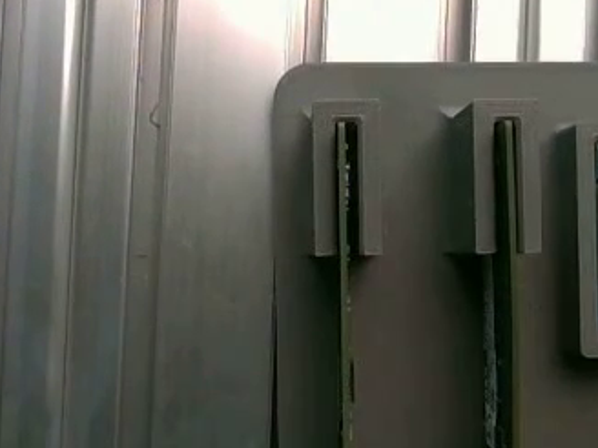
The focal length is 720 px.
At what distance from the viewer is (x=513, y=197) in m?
0.159

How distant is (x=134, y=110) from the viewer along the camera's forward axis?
0.191 metres

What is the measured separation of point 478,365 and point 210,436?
0.072m

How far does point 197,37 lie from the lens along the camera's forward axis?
0.191 meters

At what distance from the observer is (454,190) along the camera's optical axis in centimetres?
17.9

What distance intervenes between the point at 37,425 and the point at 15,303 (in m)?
0.032

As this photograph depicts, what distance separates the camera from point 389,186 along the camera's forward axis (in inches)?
7.29

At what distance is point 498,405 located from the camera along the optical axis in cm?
17.0

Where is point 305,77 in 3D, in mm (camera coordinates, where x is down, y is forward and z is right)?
(-38, 187, 2)

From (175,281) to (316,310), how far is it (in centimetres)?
3.7

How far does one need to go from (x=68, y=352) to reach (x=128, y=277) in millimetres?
25

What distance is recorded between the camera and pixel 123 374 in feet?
0.615

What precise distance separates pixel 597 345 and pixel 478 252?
0.041 m

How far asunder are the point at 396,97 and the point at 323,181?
0.125 feet

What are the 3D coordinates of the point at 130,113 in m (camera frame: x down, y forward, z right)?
(-0.029, 0.191, -0.045)

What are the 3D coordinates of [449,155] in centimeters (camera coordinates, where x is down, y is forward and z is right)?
(-1.8, 18.5, 3.9)

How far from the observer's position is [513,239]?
15.8 centimetres

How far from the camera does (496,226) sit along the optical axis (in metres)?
0.163
